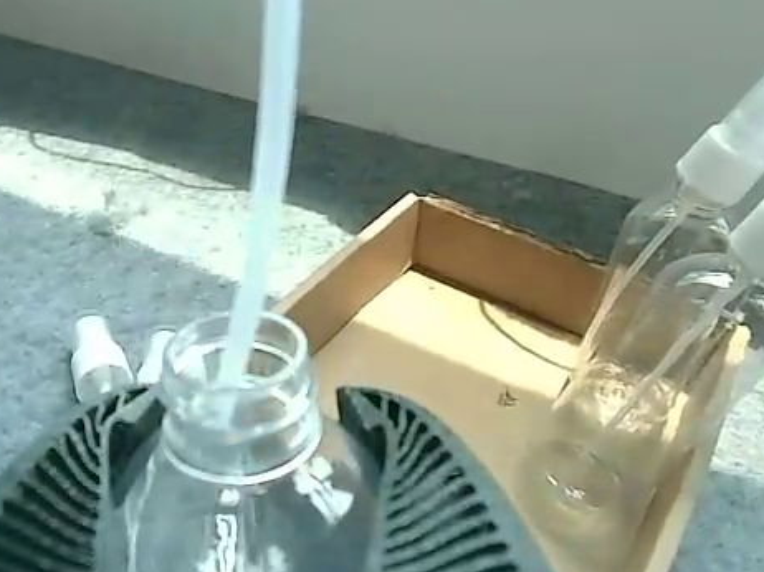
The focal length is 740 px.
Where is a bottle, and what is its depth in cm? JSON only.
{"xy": [240, 524], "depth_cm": 10.4}
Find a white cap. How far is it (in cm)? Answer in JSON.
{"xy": [728, 157], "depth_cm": 23.7}
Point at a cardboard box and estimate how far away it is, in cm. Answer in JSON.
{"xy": [450, 309], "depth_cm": 35.4}
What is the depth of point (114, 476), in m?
0.102
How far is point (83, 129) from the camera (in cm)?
49.6
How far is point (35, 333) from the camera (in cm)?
34.2
